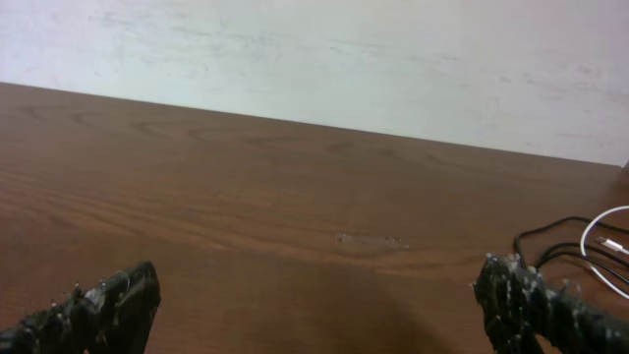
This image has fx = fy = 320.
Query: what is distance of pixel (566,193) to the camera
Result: 0.494 m from the camera.
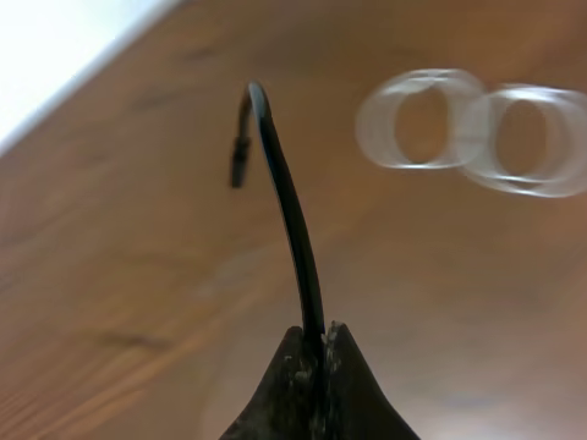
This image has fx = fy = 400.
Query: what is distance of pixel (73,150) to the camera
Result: 0.484 m from the camera.
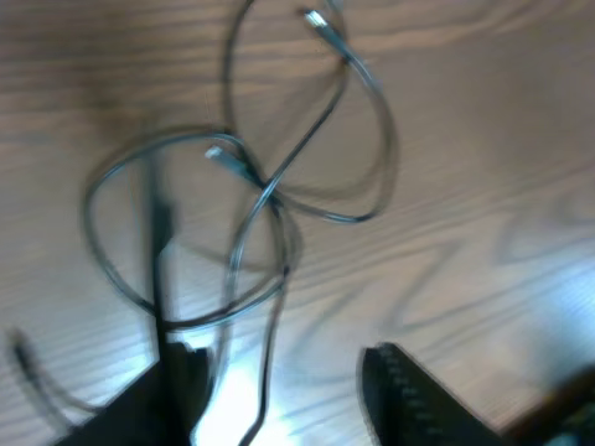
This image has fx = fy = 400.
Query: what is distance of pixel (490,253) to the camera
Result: 0.396 m from the camera.
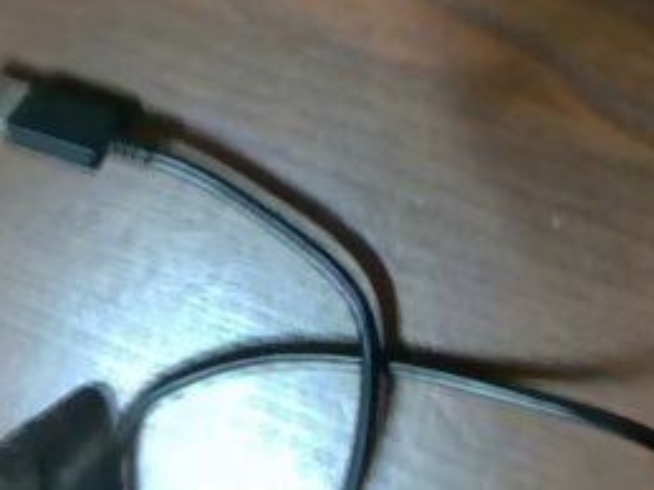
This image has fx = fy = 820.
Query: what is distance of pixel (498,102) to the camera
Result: 0.170 m from the camera.
